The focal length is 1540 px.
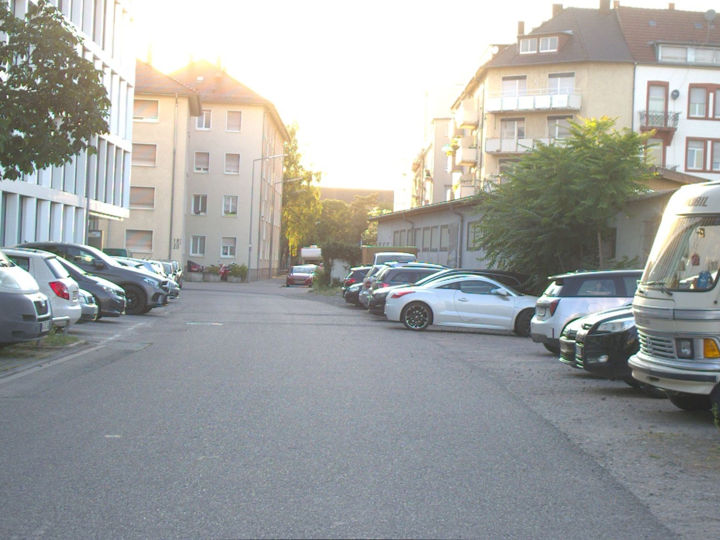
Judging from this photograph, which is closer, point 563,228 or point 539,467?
point 539,467

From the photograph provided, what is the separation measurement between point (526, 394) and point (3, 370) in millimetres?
6466

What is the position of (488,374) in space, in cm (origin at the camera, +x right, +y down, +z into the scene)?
(179, 144, 2146)

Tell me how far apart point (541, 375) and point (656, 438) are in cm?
761

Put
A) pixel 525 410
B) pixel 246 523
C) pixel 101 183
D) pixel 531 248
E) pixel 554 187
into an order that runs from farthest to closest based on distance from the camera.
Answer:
pixel 101 183, pixel 531 248, pixel 554 187, pixel 525 410, pixel 246 523

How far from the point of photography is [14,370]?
19.2 meters

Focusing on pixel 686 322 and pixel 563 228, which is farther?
pixel 563 228

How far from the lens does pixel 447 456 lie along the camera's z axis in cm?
1214

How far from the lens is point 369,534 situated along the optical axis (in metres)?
8.77

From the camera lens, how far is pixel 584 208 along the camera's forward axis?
36.3m

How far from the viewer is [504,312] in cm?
3524

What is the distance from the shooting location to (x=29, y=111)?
2380cm

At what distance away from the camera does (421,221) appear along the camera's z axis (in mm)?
71381

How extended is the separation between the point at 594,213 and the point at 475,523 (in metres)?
27.9

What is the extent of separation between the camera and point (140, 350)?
24.8 m

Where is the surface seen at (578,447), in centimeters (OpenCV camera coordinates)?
(184, 149, 1307)

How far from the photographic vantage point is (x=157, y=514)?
9275 mm

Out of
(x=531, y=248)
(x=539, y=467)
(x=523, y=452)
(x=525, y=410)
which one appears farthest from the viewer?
(x=531, y=248)

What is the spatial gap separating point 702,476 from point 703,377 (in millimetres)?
3219

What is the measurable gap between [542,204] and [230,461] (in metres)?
27.7

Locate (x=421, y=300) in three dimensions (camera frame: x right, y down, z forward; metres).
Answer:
(1.40, 0.70, 35.23)

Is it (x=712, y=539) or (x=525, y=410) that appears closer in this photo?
(x=712, y=539)

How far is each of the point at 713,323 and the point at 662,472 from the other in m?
3.28
